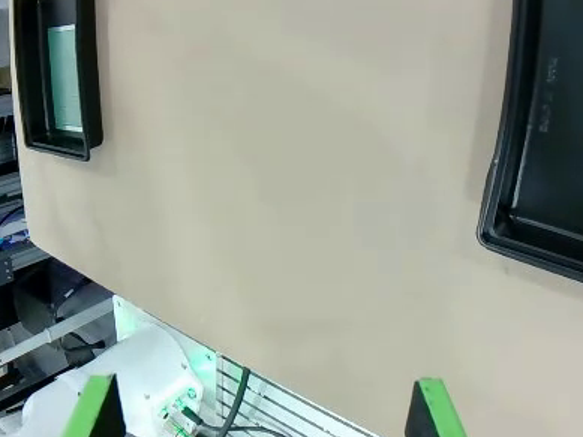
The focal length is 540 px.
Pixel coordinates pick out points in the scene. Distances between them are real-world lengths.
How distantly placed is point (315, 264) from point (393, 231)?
77mm

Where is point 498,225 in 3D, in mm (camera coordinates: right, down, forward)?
(120, 3, 296)

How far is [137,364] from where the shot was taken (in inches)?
29.38

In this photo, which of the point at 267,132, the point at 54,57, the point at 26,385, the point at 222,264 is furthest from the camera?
the point at 26,385

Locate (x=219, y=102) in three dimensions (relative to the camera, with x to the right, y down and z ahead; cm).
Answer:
(-5.8, -9.5, 42.7)

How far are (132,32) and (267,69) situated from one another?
0.162 m

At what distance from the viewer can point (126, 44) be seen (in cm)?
47.4

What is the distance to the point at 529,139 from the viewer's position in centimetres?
29.2

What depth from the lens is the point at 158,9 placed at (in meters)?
0.438

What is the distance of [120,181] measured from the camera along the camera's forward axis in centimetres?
53.6

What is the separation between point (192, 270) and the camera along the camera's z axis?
0.508m

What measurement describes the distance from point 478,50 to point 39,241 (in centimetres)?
62.5

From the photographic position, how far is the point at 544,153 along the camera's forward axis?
0.948ft

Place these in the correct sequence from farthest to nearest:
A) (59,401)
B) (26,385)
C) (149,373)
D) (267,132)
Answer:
(26,385) > (149,373) > (59,401) > (267,132)

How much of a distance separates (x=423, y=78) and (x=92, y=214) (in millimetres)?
419

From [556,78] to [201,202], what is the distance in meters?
0.314

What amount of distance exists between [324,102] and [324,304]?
158 mm

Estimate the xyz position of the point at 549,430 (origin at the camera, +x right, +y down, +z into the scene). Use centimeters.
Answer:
(18.6, 14.8, 33.1)

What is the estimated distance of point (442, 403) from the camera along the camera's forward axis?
13.1cm

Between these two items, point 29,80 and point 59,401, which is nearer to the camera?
point 29,80

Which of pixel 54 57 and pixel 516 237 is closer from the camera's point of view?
pixel 516 237

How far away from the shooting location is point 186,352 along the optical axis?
0.770 m
